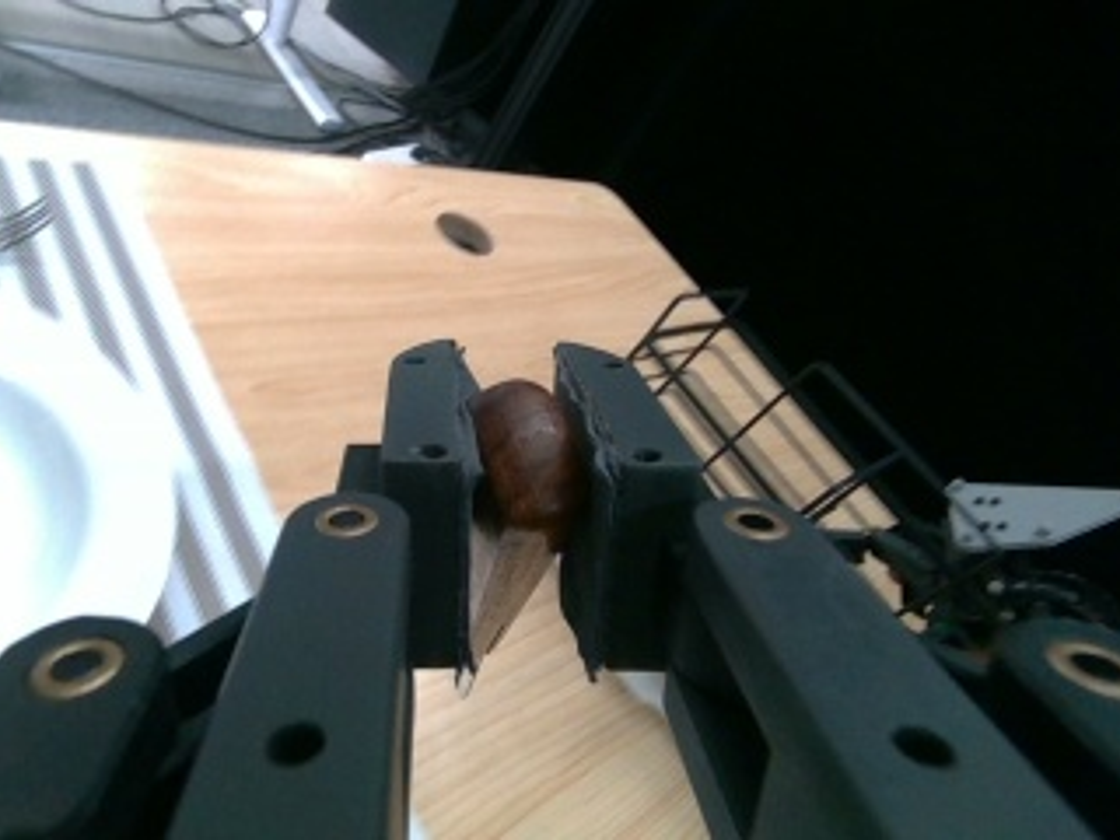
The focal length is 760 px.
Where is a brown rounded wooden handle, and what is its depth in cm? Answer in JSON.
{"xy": [526, 439], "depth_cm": 9.9}
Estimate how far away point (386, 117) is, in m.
2.12
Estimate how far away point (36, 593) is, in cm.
26.1
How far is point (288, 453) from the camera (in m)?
0.37
